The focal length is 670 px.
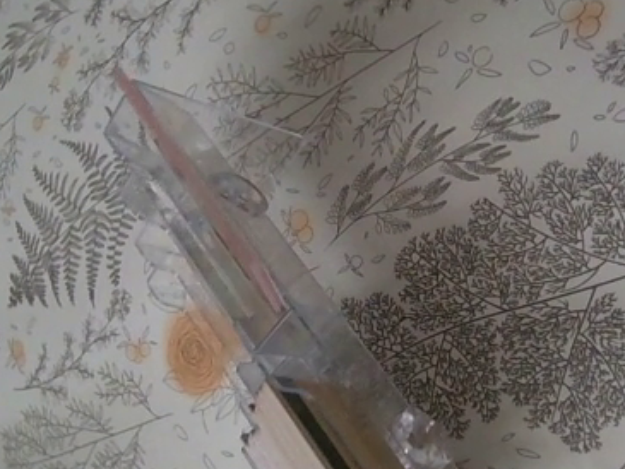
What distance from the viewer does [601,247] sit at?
0.758 feet

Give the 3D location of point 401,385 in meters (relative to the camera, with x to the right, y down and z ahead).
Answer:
(0.037, 0.063, 0.273)

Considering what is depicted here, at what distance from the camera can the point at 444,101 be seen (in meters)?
0.27

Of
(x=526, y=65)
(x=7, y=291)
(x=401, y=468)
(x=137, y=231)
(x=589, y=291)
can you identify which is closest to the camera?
(x=401, y=468)

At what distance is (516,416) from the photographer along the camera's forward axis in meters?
0.24

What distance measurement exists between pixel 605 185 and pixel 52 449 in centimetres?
34.6

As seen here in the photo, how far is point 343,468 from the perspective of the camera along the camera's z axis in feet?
0.61

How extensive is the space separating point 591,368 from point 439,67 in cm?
13.4

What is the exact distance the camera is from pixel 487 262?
0.26 m

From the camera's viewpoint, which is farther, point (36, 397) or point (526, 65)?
point (36, 397)

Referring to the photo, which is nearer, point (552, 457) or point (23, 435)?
point (552, 457)

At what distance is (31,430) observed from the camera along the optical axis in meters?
0.42

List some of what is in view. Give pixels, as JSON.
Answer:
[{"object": "tray", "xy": [261, 228]}]

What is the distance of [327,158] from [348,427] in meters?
0.14

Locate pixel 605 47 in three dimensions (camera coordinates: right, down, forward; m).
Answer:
(0.105, -0.068, 0.237)

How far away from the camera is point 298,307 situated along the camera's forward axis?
19.7cm

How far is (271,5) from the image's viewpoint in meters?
0.33

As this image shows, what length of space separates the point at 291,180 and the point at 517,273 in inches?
4.57
